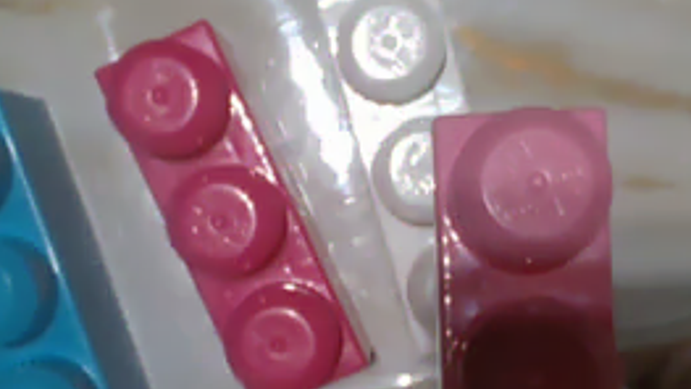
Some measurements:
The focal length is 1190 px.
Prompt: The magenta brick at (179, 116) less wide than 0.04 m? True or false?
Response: true

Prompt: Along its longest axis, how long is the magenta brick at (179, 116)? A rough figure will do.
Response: 0.09 m

